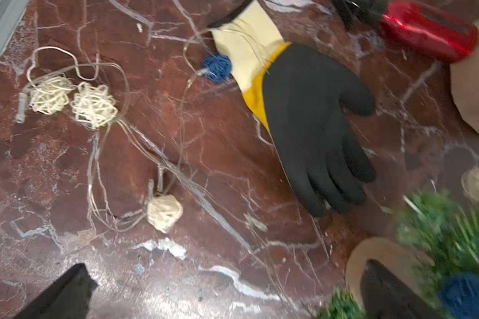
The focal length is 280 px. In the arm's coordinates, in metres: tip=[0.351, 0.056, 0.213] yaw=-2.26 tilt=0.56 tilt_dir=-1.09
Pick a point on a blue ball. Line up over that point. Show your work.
Blue ball: pixel (475, 299)
Where the gripper would land: (175, 179)
Error right in the image ≈ 0.166 m
Error up in the image ≈ -0.049 m
Image right, in the arm's axes = (cos(yaw), sin(yaw)) = (cos(-2.26), sin(-2.26)) = (-0.636, -0.772)
Image up, in the arm's axes = (-sin(yaw), cos(yaw)) = (0.772, -0.636)
Move = error right × image right + error up × image up = 0.166 × (-0.636, -0.772) + (-0.049) × (0.772, -0.636) = (-0.143, -0.097) m
Goal = tip + move = (0.351, 0.056) + (-0.143, -0.097) = (0.208, -0.041) m
Distance to move = √((-0.143)² + (-0.097)²) = 0.173 m
Lined up already (within 0.02 m)? 0.173 ≥ 0.02, so no
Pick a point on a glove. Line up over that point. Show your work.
Glove: pixel (294, 85)
Where the gripper would land: (175, 179)
Error right in the image ≈ 0.120 m
Error up in the image ≈ 0.091 m
Image right, in the arm's axes = (cos(yaw), sin(yaw)) = (cos(-2.26), sin(-2.26)) = (-0.636, -0.772)
Image up, in the arm's axes = (-sin(yaw), cos(yaw)) = (0.772, -0.636)
Move = error right × image right + error up × image up = 0.120 × (-0.636, -0.772) + 0.091 × (0.772, -0.636) = (-0.006, -0.151) m
Goal = tip + move = (0.351, 0.056) + (-0.006, -0.151) = (0.345, -0.095) m
Distance to move = √((-0.006)² + (-0.151)²) = 0.151 m
Lined up already (within 0.02 m)? 0.151 ≥ 0.02, so no
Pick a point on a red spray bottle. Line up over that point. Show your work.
Red spray bottle: pixel (408, 21)
Where the gripper would land: (175, 179)
Error right in the image ≈ 0.253 m
Error up in the image ≈ 0.160 m
Image right, in the arm's axes = (cos(yaw), sin(yaw)) = (cos(-2.26), sin(-2.26)) = (-0.636, -0.772)
Image up, in the arm's axes = (-sin(yaw), cos(yaw)) = (0.772, -0.636)
Move = error right × image right + error up × image up = 0.253 × (-0.636, -0.772) + 0.160 × (0.772, -0.636) = (-0.037, -0.297) m
Goal = tip + move = (0.351, 0.056) + (-0.037, -0.297) = (0.314, -0.241) m
Distance to move = √((-0.037)² + (-0.297)²) = 0.299 m
Lined up already (within 0.02 m)? 0.299 ≥ 0.02, so no
